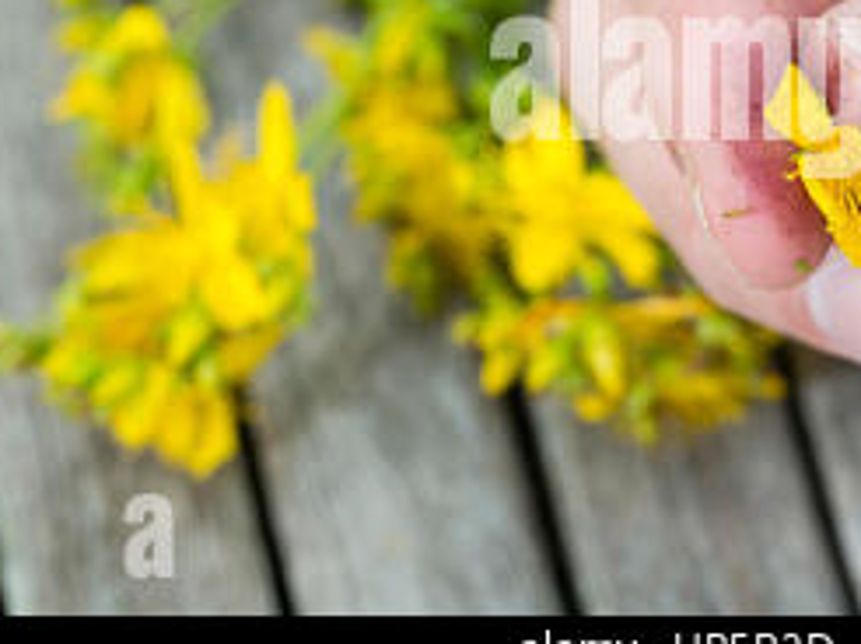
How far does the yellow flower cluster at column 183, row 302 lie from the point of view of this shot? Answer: Approx. 0.373 m
